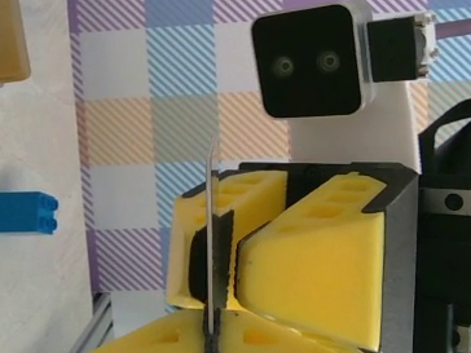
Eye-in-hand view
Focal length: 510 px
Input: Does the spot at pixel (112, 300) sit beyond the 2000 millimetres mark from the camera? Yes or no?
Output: no
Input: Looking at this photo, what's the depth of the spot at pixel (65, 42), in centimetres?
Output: 55.3
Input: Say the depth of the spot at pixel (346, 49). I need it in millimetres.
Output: 182
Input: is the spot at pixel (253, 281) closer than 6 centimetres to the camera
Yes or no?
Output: no
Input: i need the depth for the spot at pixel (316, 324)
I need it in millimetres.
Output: 121
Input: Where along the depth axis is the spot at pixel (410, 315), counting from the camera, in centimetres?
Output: 15.0
